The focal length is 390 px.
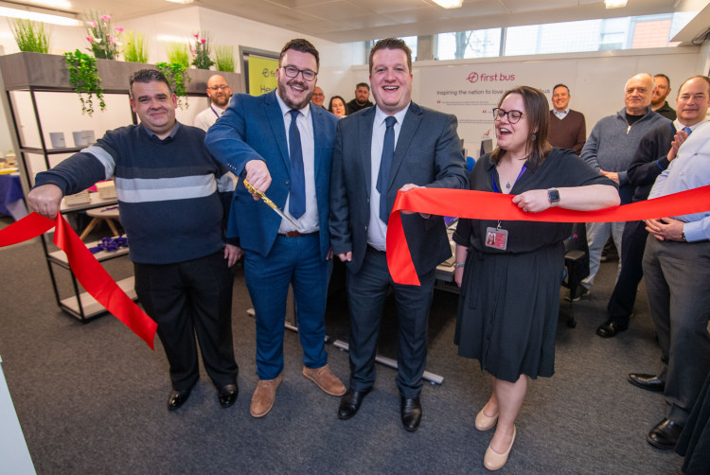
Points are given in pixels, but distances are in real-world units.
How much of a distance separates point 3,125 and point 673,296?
10.1 metres

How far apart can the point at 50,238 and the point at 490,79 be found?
7482mm

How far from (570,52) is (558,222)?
5.86 metres

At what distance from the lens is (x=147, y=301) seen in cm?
215

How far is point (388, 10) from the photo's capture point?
19.0 feet

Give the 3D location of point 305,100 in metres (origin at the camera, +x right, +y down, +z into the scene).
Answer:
(-0.24, -0.67, 1.94)

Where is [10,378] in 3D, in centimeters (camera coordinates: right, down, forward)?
(-226, 93, 260)

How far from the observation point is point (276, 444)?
6.75 ft

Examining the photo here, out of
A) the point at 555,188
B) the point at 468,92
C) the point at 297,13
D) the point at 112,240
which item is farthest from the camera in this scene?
the point at 468,92

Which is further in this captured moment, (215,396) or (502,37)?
(502,37)

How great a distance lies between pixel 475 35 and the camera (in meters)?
7.62

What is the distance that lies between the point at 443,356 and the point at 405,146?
1.69 m

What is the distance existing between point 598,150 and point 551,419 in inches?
106

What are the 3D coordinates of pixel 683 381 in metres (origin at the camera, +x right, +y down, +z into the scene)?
(1.65, 0.73, 1.99)

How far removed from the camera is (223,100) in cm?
440

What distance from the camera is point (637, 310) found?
3.52 m

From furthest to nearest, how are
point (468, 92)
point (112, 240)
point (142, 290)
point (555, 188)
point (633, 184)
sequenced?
point (468, 92) > point (112, 240) > point (633, 184) > point (142, 290) > point (555, 188)

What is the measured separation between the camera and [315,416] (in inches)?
88.5

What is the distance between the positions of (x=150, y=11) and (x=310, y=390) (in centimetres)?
611

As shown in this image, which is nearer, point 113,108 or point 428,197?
point 428,197

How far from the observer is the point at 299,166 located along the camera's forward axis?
1.98 metres

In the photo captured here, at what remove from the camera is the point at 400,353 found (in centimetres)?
218

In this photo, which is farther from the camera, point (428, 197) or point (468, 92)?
point (468, 92)
